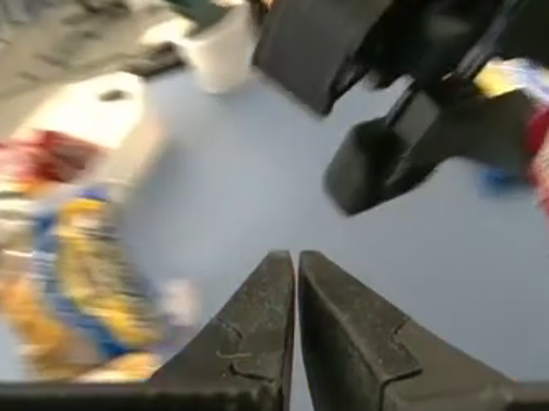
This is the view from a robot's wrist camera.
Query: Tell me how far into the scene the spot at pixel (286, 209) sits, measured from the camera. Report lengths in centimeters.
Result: 44.3 cm.
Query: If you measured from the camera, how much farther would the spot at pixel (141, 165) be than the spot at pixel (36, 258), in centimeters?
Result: 21.2 cm.
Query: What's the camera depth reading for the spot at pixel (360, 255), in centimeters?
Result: 37.6 cm.
